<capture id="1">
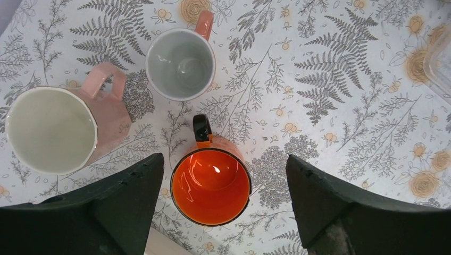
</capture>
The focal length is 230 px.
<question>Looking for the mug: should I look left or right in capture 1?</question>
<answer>left</answer>
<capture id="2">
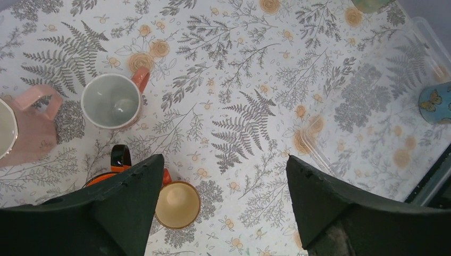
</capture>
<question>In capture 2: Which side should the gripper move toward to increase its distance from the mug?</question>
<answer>right</answer>
